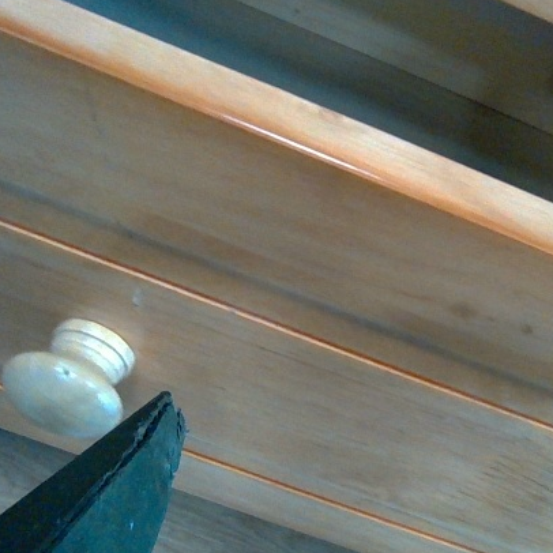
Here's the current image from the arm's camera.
[request] Scanning the photo from its right edge to its left, does the centre come before or after the drawer at x=387, y=334? Answer in JSON.
[reply] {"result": "after"}
[request] After a quarter turn to the right, which edge would the drawer at x=387, y=334 be closer to, the bottom or top? Answer in JSON.
[reply] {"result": "bottom"}
